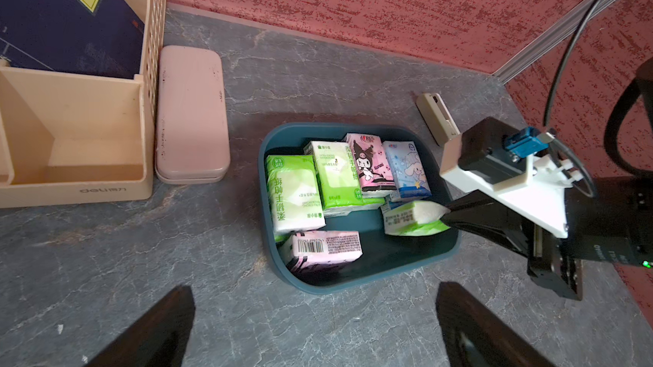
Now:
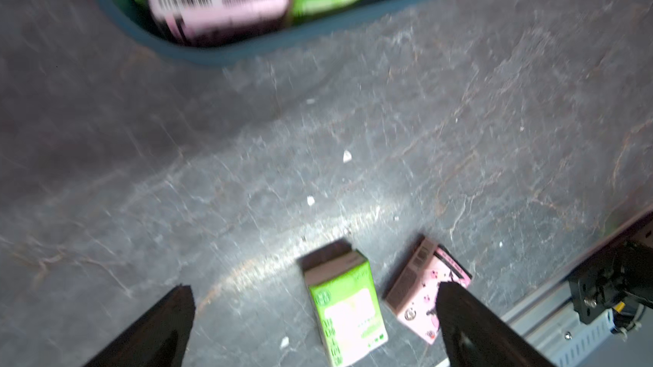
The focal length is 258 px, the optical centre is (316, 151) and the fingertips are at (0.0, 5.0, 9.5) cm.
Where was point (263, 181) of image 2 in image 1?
out of view
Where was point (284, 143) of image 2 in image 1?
[336, 355]
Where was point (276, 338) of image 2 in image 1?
out of view
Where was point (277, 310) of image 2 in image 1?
out of view
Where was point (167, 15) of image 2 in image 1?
[300, 255]
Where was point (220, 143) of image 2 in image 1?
[290, 350]
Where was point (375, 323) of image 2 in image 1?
out of view
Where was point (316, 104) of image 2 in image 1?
[360, 321]
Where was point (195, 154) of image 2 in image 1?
[270, 358]
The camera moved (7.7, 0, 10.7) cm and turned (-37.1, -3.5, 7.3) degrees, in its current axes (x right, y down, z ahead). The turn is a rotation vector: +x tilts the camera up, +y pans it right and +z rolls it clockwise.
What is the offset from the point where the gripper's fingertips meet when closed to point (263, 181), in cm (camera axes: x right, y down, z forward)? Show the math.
Same point in image 1: out of view, so can't triangulate
Estimated depth ~ 20.7 cm
Right of the camera = (x - centre x) * depth / focal length = (263 - 316) * 20.7 / 258 = -4.3 cm
Down from the camera = (y - centre y) * depth / focal length = (181 - 151) * 20.7 / 258 = 2.4 cm
From the fingertips = (right, down, depth) - fingertips = (-4.3, 2.4, 20.7) - (0.0, 5.0, 9.5) = (-4.3, -2.6, 11.2) cm
Between the fingers? no
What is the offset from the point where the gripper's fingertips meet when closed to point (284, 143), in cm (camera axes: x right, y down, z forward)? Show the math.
Same point in image 1: (336, 355)
Lens distortion: small
Corrected for the turn = (336, 355) rotated by (37.1, 3.5, -7.3) degrees = (357, 153)
Disparity in x = 357 - 284 = 73 px
Pixels from centre = 357 - 316 = 41 px
Depth = (focal length * move right - pixels from centre * move ahead) / disparity = (258 * 7.7 - 41 * 10.7) / 73 = (1986.6 - 438.7) / 73 = 1547.9 / 73 = 21.2 cm
Right of the camera = (x - centre x) * depth / focal length = (284 - 316) * 21.2 / 258 = -2.6 cm
Down from the camera = (y - centre y) * depth / focal length = (143 - 151) * 21.2 / 258 = -0.7 cm
From the fingertips = (right, down, depth) - fingertips = (-2.6, -0.7, 21.2) - (0.0, 5.0, 9.5) = (-2.6, -5.7, 11.7) cm
Between the fingers? no
